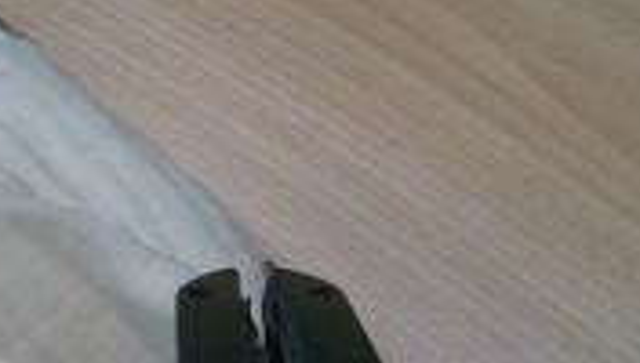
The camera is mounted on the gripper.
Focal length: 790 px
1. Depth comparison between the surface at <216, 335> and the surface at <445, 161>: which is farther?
surface at <445, 161>
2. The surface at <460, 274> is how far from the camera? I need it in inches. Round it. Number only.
7
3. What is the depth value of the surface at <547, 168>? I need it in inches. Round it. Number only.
7
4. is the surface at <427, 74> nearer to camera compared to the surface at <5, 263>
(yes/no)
no
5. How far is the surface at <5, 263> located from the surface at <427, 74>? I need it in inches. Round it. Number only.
4
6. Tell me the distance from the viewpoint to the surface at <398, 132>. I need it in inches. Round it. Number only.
7
